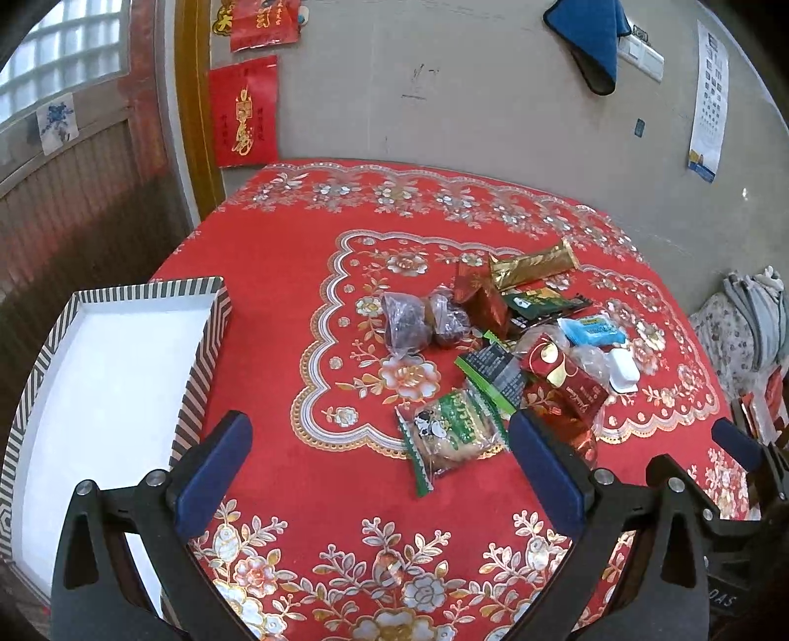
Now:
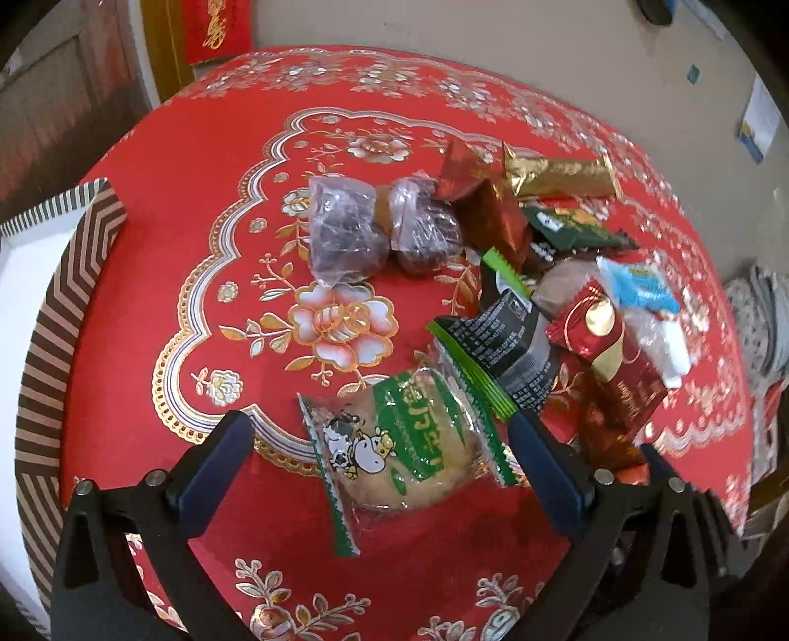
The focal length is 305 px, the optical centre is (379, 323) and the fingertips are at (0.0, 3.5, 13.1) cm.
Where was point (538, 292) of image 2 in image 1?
[517, 348]
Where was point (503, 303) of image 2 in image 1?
[492, 345]
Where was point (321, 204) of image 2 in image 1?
[395, 310]
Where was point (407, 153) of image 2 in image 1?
[426, 267]
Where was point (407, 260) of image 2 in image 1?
[442, 338]
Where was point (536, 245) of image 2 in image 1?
[514, 319]
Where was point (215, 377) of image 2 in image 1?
[338, 411]
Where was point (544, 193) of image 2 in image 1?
[519, 282]
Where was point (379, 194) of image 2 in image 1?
[425, 303]
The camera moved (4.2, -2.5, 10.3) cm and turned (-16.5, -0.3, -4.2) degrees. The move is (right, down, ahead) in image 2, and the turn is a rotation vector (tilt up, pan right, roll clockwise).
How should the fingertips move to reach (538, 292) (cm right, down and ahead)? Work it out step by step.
In image 1: (517, 348)
Lens distortion: too large to triangulate
Depth by eye: about 13.3 cm
Right of the camera: about 7.7 cm
Down from the camera: about -1.5 cm
From the fingertips = (right, down, depth) - fingertips = (7.7, -1.5, 13.3) - (0.0, 3.5, 13.1) = (7.7, -5.0, 0.2) cm
Between the fingers? no
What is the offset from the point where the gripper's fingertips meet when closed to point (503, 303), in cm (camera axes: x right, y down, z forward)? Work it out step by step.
In image 1: (492, 345)
Lens distortion: too large to triangulate
Depth by eye: about 11.2 cm
Right of the camera: about 4.9 cm
Down from the camera: about -0.8 cm
From the fingertips = (right, down, depth) - fingertips = (4.9, -0.8, 11.2) - (0.0, 3.5, 13.1) = (4.9, -4.3, -1.9) cm
Between the fingers? no
